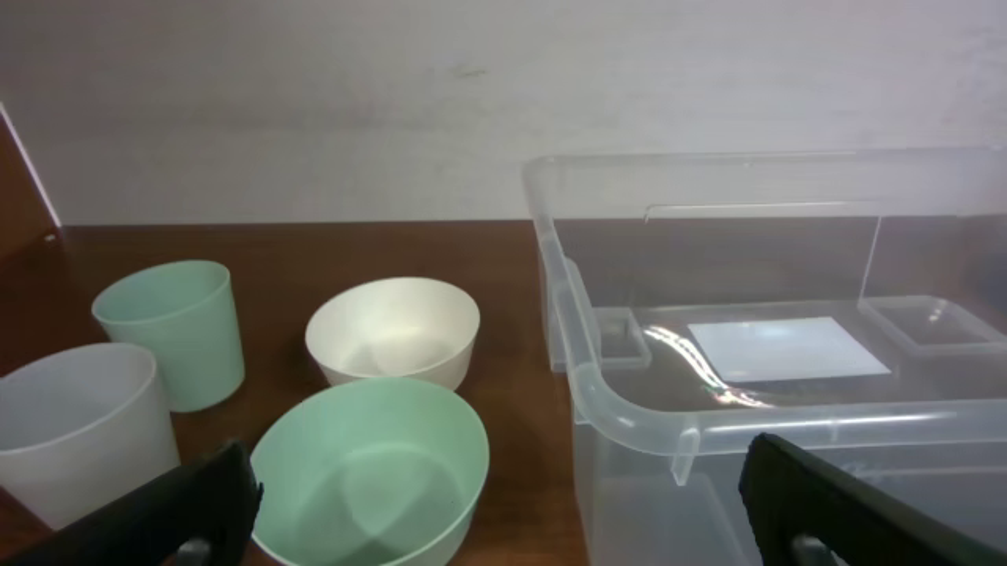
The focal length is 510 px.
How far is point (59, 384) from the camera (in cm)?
26.8
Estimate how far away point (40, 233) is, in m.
0.618
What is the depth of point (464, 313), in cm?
37.5
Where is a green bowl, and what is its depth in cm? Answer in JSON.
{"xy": [372, 458], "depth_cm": 30.6}
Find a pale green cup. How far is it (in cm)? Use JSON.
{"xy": [180, 329], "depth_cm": 30.7}
